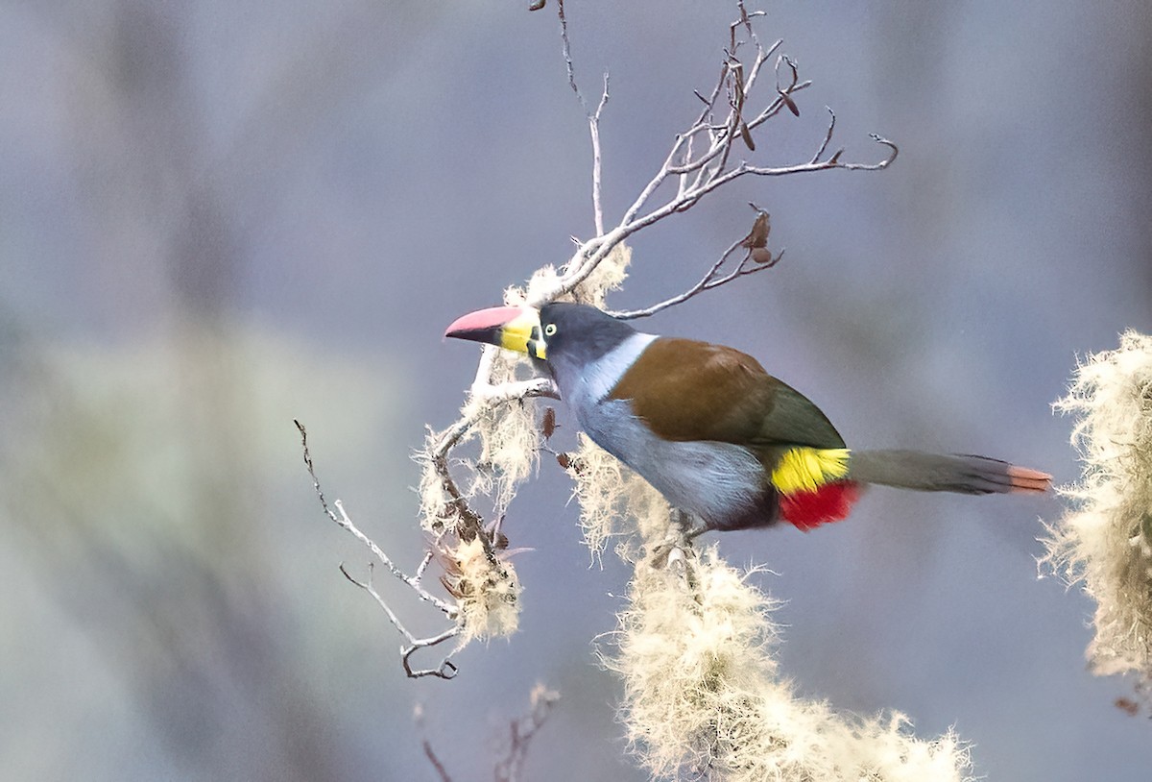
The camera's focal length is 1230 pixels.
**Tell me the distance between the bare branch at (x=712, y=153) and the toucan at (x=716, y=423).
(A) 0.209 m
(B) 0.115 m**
A

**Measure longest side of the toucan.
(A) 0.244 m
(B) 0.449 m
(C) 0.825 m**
B

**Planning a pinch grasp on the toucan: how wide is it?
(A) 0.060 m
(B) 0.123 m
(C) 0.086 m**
B

